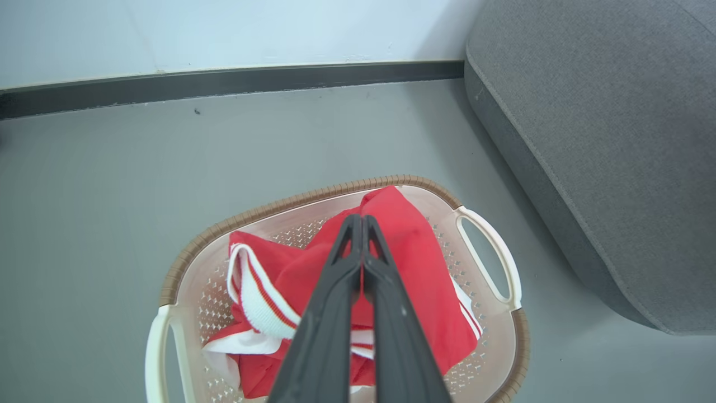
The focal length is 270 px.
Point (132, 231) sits 349 millimeters from the camera.
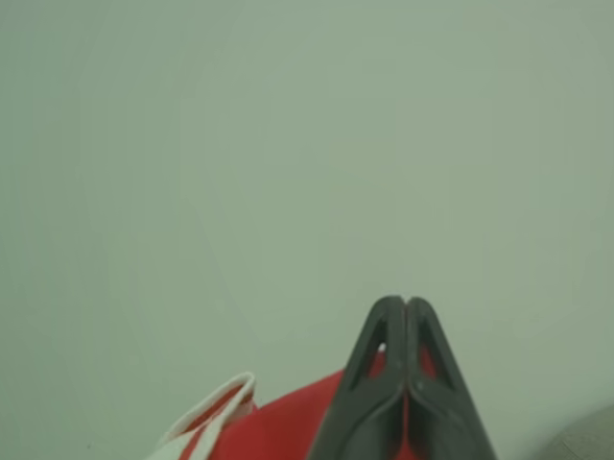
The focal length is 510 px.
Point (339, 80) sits 525 millimeters from the camera.
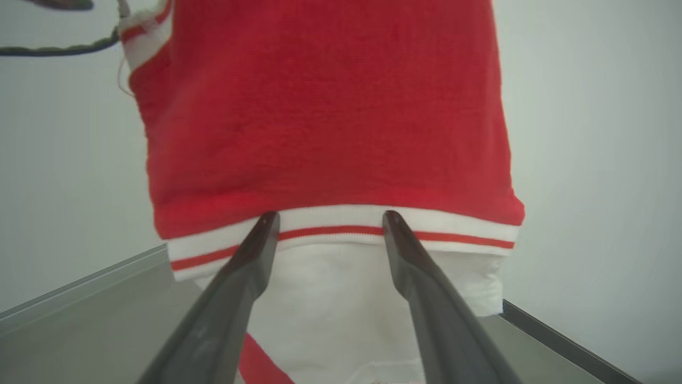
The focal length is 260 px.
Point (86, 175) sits 490 millimeters from the camera.
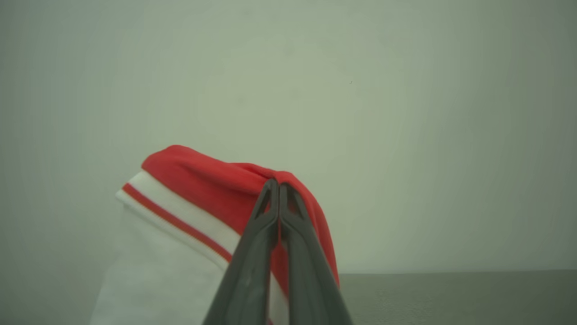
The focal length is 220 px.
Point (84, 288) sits 643 millimeters from the camera.
